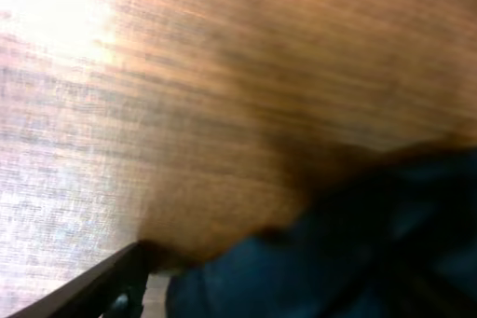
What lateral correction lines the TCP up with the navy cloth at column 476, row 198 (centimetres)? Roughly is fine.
Estimate: 8 centimetres to the right.
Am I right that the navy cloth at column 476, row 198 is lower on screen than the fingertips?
No.
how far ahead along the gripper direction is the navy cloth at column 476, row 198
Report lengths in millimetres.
20 millimetres in the pointing direction.
